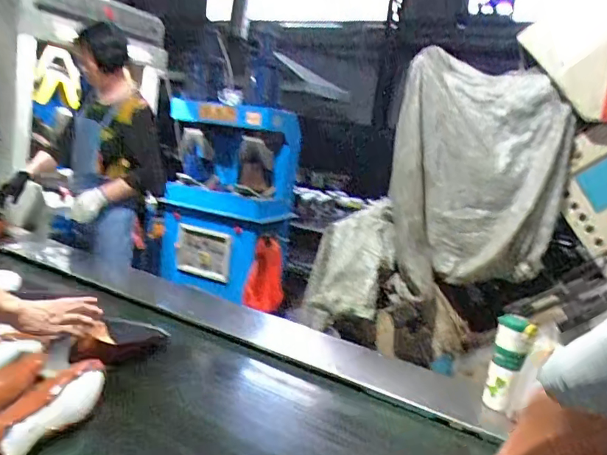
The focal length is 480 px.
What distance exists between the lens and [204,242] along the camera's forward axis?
2.643m

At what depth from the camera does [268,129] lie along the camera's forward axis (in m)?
2.418

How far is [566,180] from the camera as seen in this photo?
142.3cm

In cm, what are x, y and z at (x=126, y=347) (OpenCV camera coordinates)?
(-42.6, 28.8, 114.9)

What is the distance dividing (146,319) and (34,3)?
1618mm

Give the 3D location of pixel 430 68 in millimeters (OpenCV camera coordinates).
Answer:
(422, -530, 1585)

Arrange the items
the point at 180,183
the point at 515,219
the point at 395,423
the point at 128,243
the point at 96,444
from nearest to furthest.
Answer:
the point at 96,444
the point at 395,423
the point at 515,219
the point at 128,243
the point at 180,183

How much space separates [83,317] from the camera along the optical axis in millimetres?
1008

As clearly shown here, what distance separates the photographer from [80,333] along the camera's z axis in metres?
1.003

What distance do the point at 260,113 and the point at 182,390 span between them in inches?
63.10

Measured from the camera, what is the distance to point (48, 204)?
223.1cm

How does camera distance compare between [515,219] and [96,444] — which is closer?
[96,444]

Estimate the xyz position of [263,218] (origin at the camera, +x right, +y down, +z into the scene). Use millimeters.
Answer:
(-220, -50, 2615)

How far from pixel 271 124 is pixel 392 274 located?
110.4cm

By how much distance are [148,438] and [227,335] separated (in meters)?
0.520

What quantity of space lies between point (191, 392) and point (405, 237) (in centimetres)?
86.5

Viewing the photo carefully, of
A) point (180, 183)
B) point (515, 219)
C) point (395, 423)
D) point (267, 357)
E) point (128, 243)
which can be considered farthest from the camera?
point (180, 183)

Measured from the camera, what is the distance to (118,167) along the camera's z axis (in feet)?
6.588

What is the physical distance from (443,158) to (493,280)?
408 millimetres

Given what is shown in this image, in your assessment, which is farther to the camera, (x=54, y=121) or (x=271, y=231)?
(x=271, y=231)

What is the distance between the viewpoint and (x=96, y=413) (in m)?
0.878

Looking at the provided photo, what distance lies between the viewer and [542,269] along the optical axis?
1443 mm
